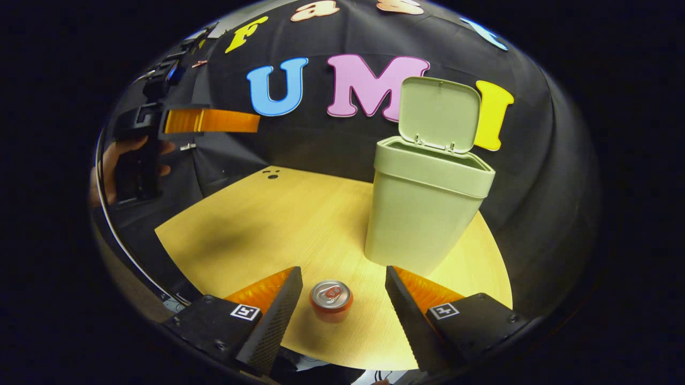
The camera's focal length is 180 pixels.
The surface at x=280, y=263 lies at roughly 0.35 meters from the camera.
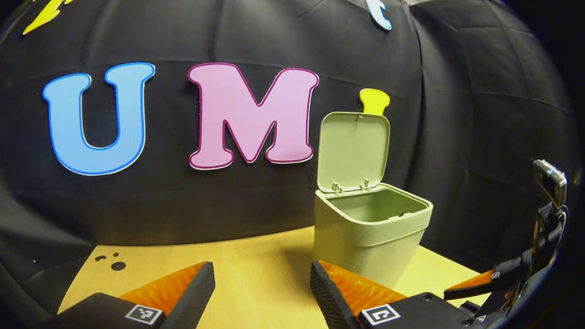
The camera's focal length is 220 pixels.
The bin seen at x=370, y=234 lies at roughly 0.29 meters from the camera.
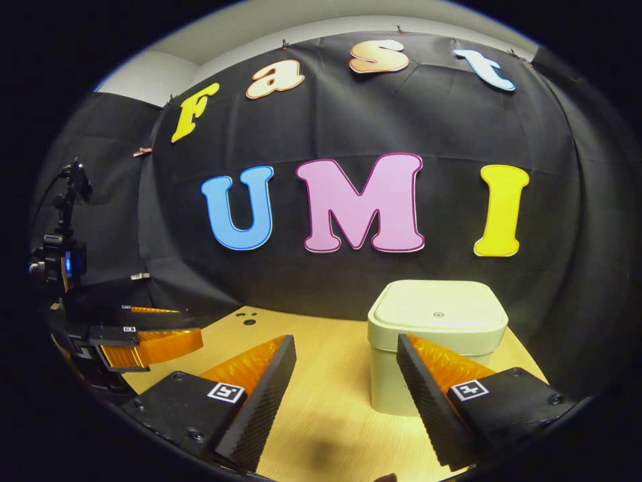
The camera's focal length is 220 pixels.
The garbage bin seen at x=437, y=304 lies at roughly 0.28 meters from the camera.
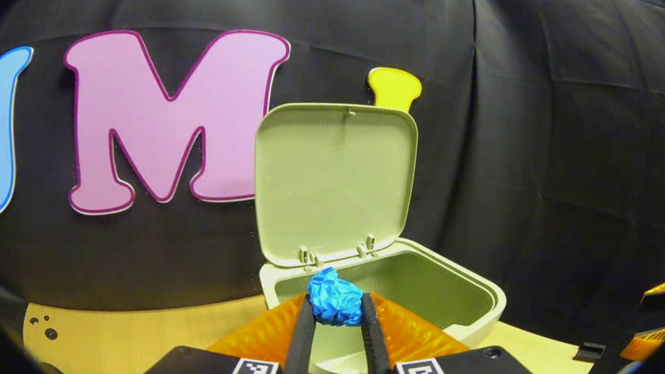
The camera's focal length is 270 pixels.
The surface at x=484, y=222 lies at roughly 0.73 meters from the camera.
